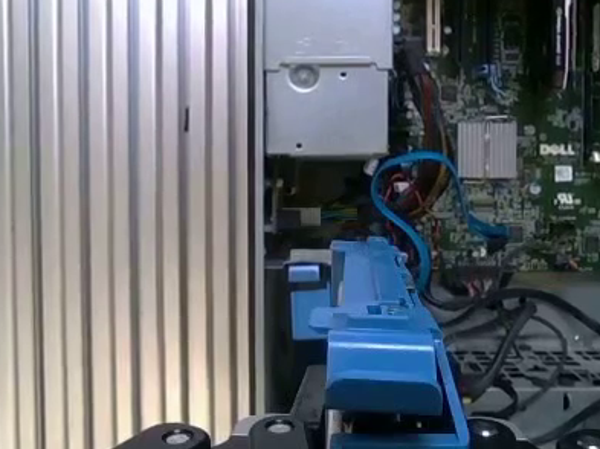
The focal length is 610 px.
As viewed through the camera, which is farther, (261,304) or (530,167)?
(530,167)

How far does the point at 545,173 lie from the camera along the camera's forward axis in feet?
1.470

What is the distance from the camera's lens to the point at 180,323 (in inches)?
18.85

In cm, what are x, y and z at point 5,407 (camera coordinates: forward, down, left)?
(48.5, 14.3, 23.1)

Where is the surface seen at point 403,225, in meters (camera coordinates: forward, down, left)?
(0.354, 0.000, -0.061)

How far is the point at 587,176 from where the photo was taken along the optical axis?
0.447 meters

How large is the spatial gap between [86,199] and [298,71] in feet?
0.797

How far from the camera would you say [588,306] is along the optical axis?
46.7 cm

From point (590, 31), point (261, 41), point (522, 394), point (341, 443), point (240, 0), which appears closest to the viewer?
point (341, 443)

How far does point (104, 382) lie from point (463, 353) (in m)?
0.279

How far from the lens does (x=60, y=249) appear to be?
47.7 cm

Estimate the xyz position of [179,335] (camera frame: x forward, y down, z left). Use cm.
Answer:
(47.9, 8.6, 9.4)

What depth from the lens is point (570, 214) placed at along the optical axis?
17.73 inches

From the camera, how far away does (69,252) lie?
1.563 feet

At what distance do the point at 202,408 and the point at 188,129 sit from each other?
0.219 m

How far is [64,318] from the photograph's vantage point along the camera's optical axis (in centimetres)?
48.0

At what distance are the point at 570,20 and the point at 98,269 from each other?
0.382m

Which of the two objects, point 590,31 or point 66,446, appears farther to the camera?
point 66,446

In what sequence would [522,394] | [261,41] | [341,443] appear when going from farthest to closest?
[522,394], [261,41], [341,443]

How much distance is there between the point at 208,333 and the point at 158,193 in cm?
11.7

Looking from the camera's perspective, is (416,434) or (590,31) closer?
(416,434)

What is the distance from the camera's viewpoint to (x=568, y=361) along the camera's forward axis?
0.434 metres

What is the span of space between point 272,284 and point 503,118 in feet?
0.742
